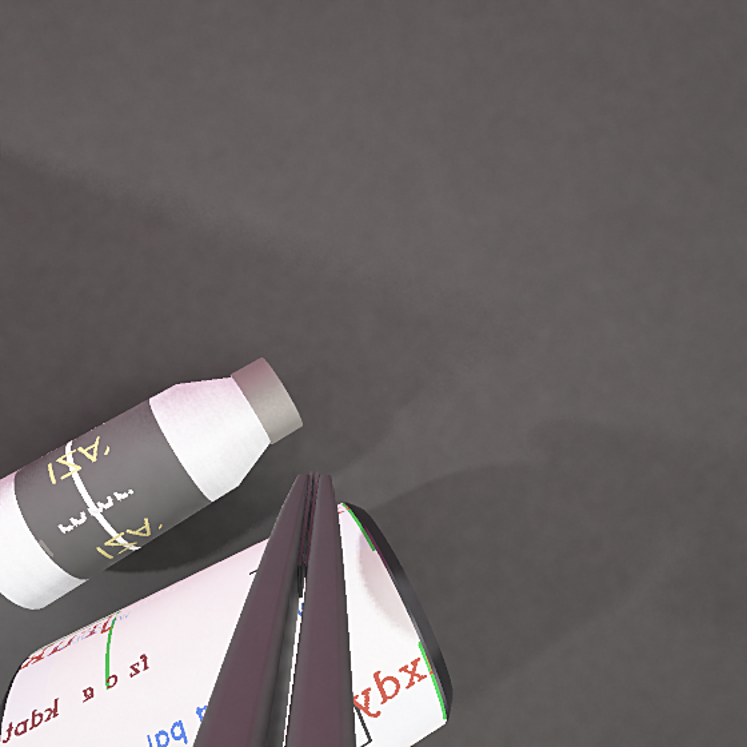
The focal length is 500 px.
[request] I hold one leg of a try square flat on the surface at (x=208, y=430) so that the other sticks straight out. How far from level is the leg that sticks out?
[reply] 68 degrees
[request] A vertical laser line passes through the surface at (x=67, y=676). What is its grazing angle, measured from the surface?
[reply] 33 degrees
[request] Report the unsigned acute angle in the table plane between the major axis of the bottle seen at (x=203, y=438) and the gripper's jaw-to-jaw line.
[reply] 34 degrees
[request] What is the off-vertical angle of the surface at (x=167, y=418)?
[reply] 62 degrees
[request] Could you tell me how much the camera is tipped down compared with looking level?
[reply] 74 degrees
